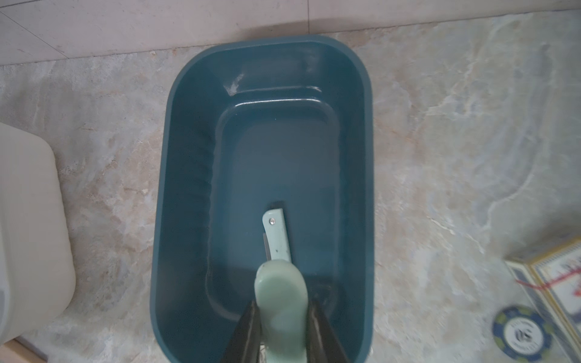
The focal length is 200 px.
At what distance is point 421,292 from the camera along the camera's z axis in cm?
18.8

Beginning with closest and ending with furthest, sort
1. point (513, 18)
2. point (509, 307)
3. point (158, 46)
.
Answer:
1. point (509, 307)
2. point (513, 18)
3. point (158, 46)

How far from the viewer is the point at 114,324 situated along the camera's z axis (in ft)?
0.78

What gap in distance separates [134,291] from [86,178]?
15.3 cm

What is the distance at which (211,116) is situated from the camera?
0.734 ft

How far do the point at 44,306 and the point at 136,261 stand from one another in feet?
0.31

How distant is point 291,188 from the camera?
21.5 cm

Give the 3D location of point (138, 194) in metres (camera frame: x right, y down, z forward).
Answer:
(-0.177, 0.004, 0.251)

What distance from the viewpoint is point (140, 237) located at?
0.24 metres

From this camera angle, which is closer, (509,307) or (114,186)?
(509,307)

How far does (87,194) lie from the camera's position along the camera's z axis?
0.26 m

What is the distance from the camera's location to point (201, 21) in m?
0.23

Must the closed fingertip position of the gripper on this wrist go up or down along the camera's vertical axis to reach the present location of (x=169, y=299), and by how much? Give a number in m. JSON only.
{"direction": "down", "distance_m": 0.036}

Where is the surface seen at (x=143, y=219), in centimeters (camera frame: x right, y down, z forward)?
(-16.7, 3.2, 24.6)

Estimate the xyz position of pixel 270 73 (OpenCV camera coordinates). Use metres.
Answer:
(-0.012, -0.108, 0.202)

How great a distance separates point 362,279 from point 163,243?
160 millimetres

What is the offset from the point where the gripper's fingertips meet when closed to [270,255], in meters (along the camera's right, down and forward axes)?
(-0.012, 0.011, 0.112)

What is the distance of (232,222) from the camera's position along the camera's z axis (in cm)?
22.3

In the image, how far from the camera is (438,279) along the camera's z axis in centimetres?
18.6

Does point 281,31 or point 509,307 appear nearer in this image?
point 509,307

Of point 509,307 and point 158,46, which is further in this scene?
point 158,46

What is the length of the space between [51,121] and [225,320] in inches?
13.78

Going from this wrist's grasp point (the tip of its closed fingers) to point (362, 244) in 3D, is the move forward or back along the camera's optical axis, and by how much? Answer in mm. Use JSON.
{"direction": "forward", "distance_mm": 51}

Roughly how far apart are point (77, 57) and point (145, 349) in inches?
14.85

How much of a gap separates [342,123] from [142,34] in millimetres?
262

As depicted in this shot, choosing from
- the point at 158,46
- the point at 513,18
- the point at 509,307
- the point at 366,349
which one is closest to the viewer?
the point at 366,349

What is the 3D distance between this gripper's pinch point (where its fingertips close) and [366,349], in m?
0.08
